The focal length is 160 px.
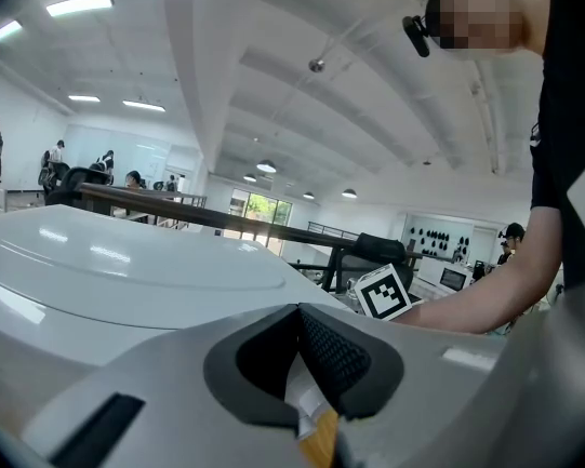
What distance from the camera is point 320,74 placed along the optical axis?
7.154 feet

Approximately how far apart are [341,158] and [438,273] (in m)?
4.822

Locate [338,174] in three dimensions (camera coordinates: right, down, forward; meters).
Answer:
(1.790, -2.287, 5.883)

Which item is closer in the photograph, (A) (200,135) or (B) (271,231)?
(B) (271,231)

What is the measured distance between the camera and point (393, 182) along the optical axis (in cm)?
476.8

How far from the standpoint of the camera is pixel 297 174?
5.832m

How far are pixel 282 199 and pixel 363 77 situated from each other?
4512 mm

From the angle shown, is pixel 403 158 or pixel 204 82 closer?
pixel 204 82

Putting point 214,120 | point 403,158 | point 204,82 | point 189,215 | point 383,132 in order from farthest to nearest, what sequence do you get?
point 403,158, point 383,132, point 214,120, point 204,82, point 189,215

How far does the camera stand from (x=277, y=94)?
9.598ft

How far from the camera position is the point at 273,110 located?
11.636ft

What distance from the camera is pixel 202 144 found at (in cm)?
303.6

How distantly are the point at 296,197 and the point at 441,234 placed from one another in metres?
5.314

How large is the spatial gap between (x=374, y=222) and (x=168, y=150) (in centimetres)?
691.1

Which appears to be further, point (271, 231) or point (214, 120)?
point (214, 120)

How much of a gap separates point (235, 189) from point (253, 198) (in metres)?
0.790

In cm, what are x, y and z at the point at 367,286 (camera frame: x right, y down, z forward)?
(10.4, 7.6, 21.3)

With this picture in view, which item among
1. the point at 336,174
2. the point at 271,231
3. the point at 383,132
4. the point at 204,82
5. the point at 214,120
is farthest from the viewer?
the point at 336,174

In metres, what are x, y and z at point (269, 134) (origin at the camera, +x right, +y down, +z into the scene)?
(-0.738, -3.117, 4.579)

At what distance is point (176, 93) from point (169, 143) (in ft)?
5.476

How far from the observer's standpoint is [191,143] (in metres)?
4.047

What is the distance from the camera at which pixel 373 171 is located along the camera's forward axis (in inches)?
205.83

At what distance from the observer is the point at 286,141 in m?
4.790
